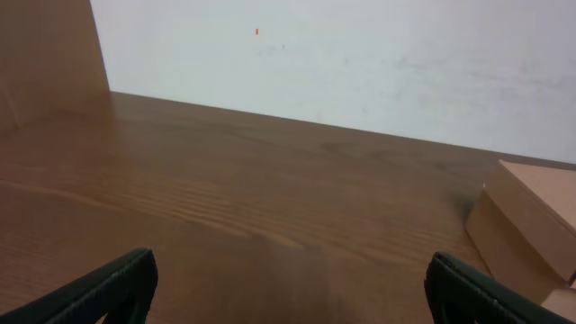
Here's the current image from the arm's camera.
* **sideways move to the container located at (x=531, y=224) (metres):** 0.222 right
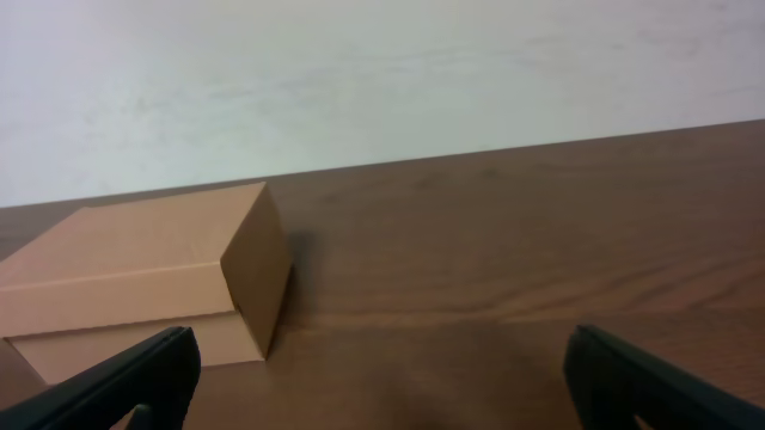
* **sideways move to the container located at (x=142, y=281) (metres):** 0.161 left
